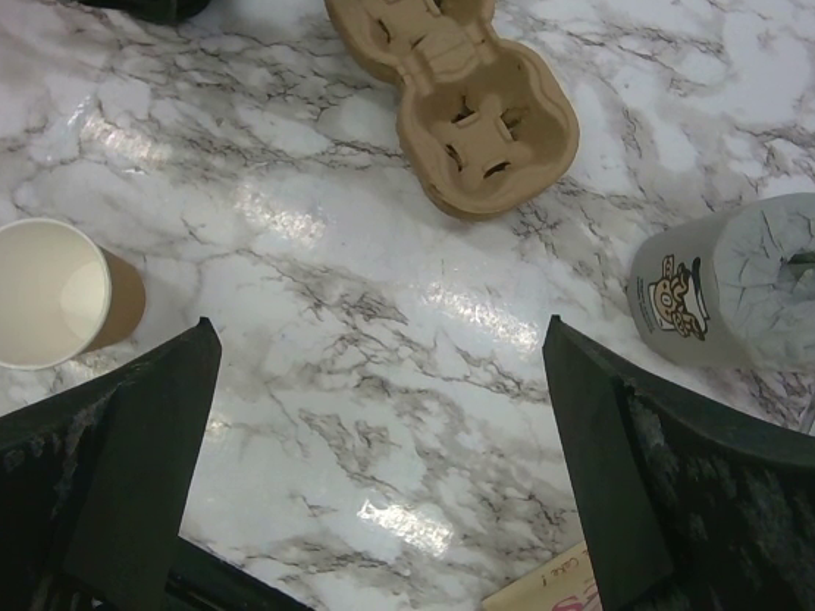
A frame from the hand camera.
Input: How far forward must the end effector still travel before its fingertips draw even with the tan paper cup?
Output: About 6.7 inches
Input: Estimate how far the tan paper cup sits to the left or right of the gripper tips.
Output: 10.0 inches to the left
